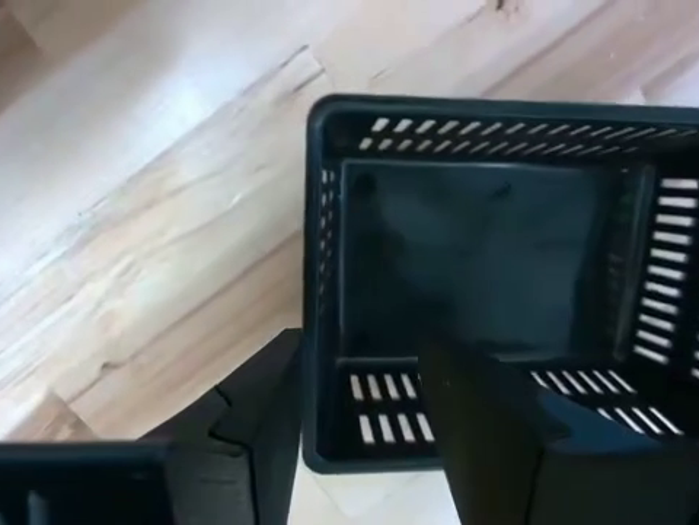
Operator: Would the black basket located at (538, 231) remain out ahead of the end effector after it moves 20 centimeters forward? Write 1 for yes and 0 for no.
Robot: 0
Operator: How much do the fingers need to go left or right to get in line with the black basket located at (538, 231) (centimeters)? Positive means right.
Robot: +7.9
